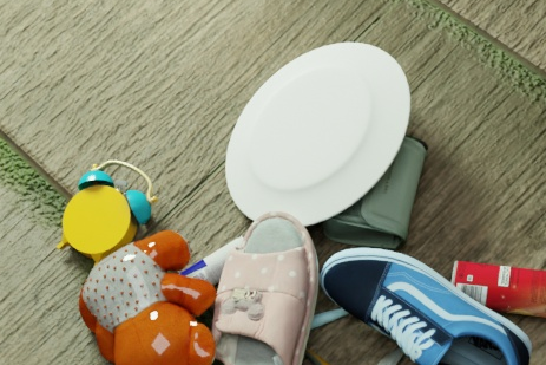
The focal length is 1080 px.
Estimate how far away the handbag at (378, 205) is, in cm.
122.4
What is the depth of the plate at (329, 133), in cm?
123.3
